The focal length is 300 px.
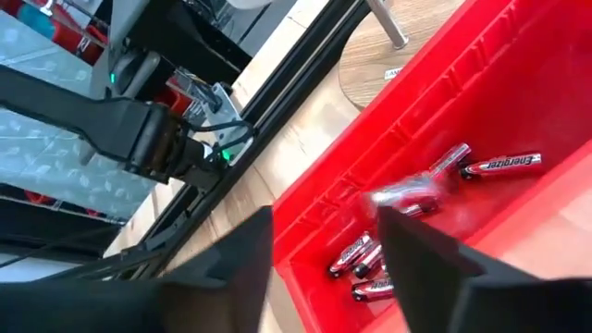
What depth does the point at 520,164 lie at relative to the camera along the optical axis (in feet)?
0.641

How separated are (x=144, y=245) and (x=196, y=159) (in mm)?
167

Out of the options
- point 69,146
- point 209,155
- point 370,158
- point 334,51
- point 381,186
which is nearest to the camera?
point 370,158

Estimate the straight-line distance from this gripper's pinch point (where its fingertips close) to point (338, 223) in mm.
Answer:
130

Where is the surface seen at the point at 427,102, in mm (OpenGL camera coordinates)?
(81, 44, -196)

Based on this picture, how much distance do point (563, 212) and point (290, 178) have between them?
235 millimetres

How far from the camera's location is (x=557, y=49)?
0.678 ft

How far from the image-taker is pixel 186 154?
373 millimetres

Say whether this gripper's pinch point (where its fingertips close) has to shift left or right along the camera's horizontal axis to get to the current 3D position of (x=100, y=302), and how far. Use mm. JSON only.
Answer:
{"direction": "left", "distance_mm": 34}

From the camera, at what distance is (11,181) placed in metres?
1.557

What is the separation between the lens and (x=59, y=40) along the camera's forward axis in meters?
1.544

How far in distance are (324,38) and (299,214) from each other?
0.260m

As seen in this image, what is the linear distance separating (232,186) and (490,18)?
0.329 m

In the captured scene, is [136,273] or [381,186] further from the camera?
[136,273]

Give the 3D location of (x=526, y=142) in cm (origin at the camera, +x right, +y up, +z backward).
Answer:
(15.3, 1.8, -20.5)

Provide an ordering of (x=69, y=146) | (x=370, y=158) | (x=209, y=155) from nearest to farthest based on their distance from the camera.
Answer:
(x=370, y=158)
(x=209, y=155)
(x=69, y=146)

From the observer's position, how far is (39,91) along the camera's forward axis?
0.976 ft

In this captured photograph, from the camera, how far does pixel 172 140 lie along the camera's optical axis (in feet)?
1.153

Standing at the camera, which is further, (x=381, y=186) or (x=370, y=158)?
(x=381, y=186)

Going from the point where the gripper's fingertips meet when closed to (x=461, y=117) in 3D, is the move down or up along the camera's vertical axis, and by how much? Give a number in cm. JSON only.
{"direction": "up", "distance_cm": 5.6}

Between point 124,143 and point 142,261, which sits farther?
point 142,261

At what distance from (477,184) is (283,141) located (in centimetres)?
22.1

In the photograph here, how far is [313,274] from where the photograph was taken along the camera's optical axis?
0.793 feet

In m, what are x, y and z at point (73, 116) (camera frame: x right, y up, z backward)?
(-0.236, 0.054, -0.305)

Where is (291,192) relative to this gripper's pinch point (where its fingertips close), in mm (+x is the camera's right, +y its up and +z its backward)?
(-18, 3, -91)

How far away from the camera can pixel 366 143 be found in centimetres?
19.8
